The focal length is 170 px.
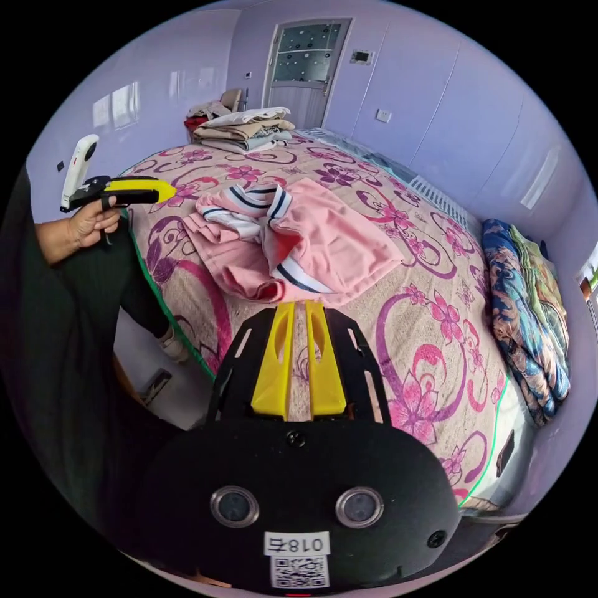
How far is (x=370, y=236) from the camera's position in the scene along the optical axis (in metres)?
0.342

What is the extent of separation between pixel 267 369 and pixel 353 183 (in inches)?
25.69

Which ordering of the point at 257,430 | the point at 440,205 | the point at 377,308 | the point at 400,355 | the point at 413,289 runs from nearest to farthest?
1. the point at 257,430
2. the point at 400,355
3. the point at 377,308
4. the point at 413,289
5. the point at 440,205

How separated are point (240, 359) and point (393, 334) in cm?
25.0

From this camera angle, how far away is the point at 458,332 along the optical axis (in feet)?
0.947

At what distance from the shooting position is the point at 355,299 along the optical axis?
27.0 cm

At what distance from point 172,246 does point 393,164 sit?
1333 mm

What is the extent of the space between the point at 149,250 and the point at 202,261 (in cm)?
15.4

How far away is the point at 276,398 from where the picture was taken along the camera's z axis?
6.2cm

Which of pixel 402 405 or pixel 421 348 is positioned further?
pixel 421 348

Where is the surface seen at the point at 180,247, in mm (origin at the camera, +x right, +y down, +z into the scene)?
(-224, -105, 269)

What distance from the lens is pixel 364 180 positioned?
537 millimetres

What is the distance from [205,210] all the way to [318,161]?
55.6 centimetres

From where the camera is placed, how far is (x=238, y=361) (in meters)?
0.076

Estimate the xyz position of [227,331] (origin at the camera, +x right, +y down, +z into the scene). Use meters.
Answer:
(-0.103, 0.037, 0.228)

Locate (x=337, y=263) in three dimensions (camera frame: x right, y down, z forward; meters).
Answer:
(0.064, -0.072, 0.298)

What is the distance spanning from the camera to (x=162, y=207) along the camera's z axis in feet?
0.966

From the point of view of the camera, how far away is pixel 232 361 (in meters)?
0.075

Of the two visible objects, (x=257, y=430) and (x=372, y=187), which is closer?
(x=257, y=430)

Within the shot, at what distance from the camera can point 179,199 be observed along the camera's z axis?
31.5 centimetres

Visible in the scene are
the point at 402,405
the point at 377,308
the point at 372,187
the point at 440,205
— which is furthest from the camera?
the point at 440,205

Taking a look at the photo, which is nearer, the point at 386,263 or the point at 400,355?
the point at 400,355

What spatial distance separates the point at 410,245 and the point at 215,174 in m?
0.585
